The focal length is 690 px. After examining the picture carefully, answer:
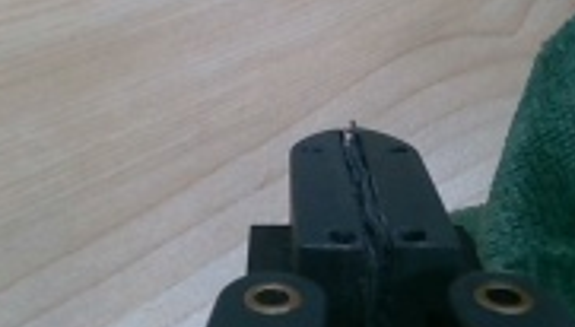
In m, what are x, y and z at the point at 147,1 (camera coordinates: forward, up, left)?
(0.219, 0.052, 0.045)

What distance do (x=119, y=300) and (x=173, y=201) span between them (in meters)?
0.030

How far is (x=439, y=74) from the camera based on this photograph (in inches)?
8.70

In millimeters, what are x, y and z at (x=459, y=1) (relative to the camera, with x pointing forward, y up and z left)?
(239, 56, -59)

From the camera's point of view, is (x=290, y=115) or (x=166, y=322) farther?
(x=290, y=115)

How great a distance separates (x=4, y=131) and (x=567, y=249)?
149mm

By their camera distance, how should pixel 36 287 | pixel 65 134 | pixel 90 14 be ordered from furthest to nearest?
pixel 90 14, pixel 65 134, pixel 36 287

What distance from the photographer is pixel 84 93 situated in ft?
0.651

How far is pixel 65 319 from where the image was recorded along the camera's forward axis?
166 millimetres

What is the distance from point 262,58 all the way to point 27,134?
0.073 meters

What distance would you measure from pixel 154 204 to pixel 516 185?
4.20 inches

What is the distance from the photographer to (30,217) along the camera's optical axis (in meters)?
0.177

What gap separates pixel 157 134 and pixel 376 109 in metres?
0.066

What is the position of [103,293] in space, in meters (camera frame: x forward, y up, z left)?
(0.170, -0.032, 0.046)

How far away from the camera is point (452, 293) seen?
7.0cm

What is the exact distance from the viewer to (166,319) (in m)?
0.169

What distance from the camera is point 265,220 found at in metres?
0.186

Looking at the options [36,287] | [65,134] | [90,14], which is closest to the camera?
[36,287]

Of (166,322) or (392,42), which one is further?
(392,42)

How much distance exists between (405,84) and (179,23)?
2.89 inches

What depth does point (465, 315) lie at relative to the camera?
0.219 ft

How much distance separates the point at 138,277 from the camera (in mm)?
173

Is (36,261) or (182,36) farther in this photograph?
(182,36)
